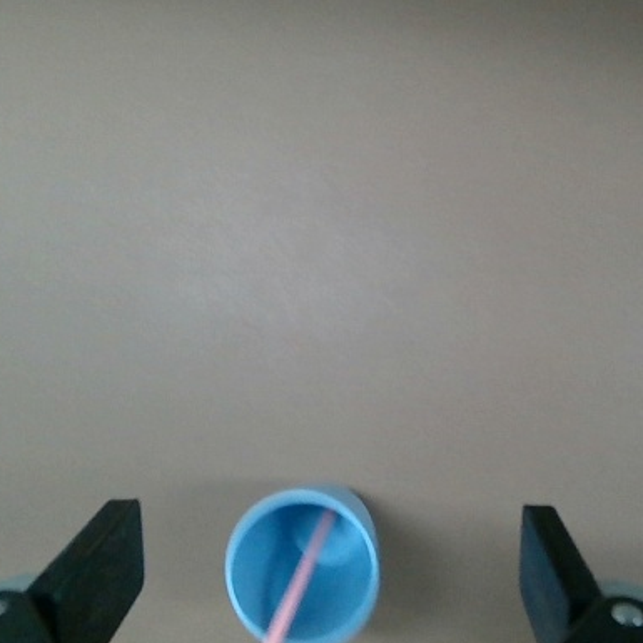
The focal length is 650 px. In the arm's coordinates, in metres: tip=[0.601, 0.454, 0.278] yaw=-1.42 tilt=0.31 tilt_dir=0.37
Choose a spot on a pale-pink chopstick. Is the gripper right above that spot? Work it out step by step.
Pale-pink chopstick: pixel (291, 600)
Going straight down, the gripper lands at: (390, 446)
Offset right in the image ≈ -0.047 m
Offset up in the image ≈ -0.069 m
Image right, in the arm's axes = (cos(yaw), sin(yaw)) = (cos(-1.42), sin(-1.42)) = (0.150, -0.989)
Image up, in the arm's axes = (-sin(yaw), cos(yaw)) = (0.989, 0.150)
Move = offset right × image right + offset up × image up = -0.047 × (0.150, -0.989) + (-0.069) × (0.989, 0.150) = (-0.075, 0.036) m
New position = tip + move = (0.601, 0.454) + (-0.075, 0.036) = (0.526, 0.490) m
Distance to move = √((-0.075)² + 0.036²) = 0.083 m
Lined up (within 0.02 m)? 0.083 ≥ 0.02, so no
